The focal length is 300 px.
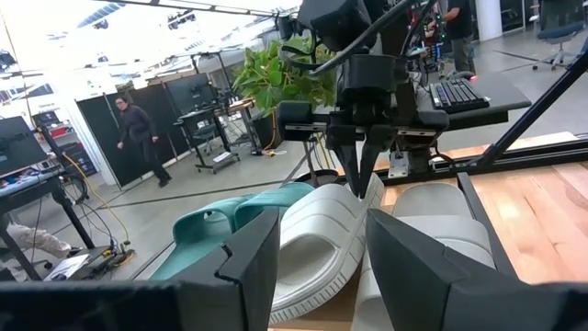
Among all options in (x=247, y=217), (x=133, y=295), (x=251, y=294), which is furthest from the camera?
(x=247, y=217)

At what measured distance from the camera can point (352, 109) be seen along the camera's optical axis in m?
0.318

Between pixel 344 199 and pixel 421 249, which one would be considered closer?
pixel 421 249

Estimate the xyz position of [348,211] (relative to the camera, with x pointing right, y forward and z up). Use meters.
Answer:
(0.056, 0.324, -0.046)

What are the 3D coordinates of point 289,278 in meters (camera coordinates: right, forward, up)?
(-0.007, 0.291, -0.107)

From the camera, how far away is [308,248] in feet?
0.986

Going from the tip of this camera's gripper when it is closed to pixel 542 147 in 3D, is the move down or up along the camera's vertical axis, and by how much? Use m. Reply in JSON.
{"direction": "up", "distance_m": 0.073}

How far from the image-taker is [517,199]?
62.5 centimetres

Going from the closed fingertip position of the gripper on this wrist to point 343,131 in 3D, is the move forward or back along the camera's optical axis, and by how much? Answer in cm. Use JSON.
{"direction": "forward", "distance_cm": 20.5}

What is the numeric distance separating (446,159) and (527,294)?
2.643 ft

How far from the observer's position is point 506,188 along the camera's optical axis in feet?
2.206

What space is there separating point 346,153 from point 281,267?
136mm

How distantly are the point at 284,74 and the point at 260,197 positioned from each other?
1.070ft

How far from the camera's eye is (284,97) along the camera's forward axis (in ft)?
2.166

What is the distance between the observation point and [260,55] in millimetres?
675

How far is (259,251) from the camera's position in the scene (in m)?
0.071

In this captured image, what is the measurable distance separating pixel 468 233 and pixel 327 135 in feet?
0.527

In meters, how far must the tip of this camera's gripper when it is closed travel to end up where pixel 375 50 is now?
0.235

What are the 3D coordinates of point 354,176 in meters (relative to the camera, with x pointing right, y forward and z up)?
(0.061, 0.318, -0.009)

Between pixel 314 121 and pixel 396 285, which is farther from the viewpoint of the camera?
pixel 314 121

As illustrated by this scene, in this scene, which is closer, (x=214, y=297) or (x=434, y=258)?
(x=214, y=297)

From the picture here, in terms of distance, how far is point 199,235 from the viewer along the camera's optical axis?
486 mm

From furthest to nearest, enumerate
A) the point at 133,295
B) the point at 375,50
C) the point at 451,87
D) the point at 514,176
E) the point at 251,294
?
the point at 451,87
the point at 514,176
the point at 375,50
the point at 251,294
the point at 133,295

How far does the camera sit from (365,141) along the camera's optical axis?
32.8 cm

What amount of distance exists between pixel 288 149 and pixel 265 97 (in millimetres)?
3352

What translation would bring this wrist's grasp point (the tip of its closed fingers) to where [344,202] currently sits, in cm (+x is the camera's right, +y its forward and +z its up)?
(4.3, 22.4, -1.9)

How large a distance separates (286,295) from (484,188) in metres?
0.625
